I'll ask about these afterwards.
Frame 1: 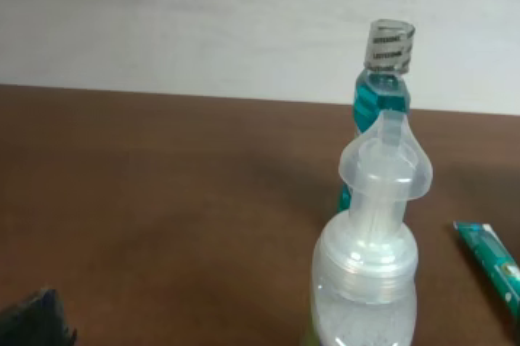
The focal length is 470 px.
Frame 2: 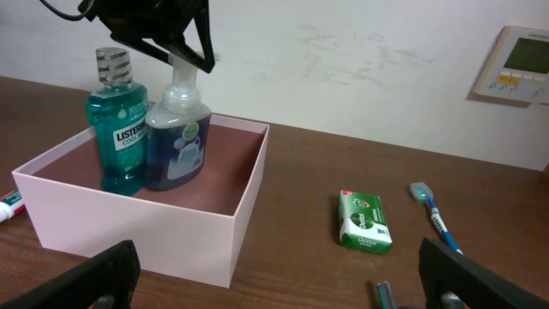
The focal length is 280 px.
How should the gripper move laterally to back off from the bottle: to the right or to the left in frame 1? left
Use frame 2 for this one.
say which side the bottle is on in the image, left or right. left
